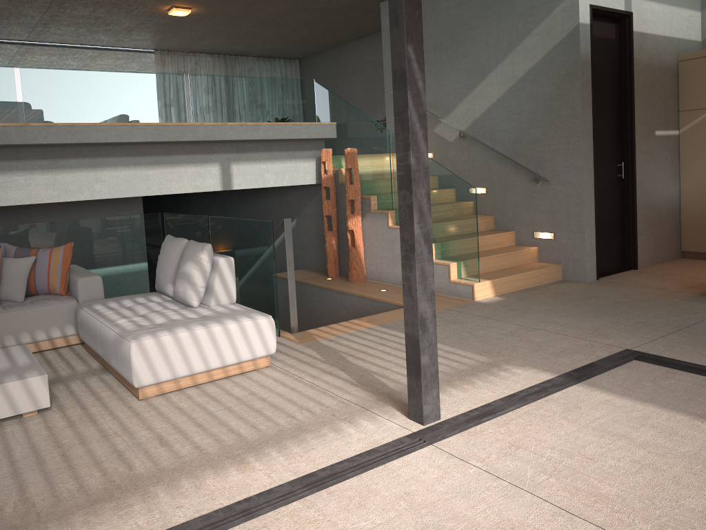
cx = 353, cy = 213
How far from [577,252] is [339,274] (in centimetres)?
297

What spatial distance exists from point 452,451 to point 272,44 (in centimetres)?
1233

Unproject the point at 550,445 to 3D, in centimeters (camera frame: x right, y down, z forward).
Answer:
(96, 113, 297)

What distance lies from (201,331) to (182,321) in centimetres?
21

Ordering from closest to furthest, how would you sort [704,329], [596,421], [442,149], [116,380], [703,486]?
[703,486] → [596,421] → [116,380] → [704,329] → [442,149]

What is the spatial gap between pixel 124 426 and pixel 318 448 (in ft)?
3.92

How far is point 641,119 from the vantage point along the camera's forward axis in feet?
23.5

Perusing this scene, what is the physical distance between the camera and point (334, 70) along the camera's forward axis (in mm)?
14761

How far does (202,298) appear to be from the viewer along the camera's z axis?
4668 mm

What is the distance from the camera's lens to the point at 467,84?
7756 millimetres

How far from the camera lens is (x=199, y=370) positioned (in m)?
3.98

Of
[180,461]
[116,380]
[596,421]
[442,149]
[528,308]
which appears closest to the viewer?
[180,461]

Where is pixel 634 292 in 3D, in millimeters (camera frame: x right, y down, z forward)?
(2794, 777, 6043)

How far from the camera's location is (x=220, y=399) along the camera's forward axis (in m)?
3.76

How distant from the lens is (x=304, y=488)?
2.65 m

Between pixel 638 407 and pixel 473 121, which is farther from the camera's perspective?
pixel 473 121

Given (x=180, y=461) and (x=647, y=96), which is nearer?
(x=180, y=461)

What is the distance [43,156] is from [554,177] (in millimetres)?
5398

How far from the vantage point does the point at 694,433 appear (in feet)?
9.90

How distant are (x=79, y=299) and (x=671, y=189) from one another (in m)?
6.83

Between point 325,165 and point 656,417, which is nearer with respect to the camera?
point 656,417

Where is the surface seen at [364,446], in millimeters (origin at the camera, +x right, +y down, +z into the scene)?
(56, 1156, 3024)

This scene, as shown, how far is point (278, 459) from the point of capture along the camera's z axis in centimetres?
294
